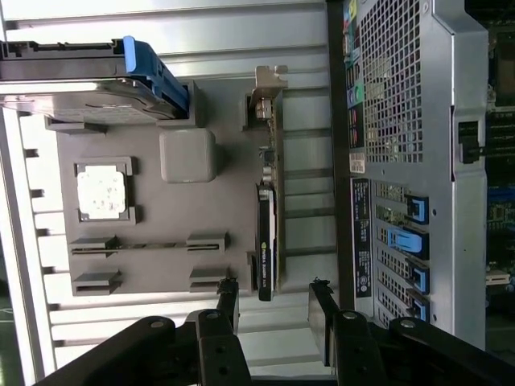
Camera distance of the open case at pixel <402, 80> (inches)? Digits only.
7.5

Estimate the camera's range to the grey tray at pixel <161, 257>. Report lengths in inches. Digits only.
12.5

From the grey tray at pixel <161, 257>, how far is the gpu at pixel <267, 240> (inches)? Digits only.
5.1

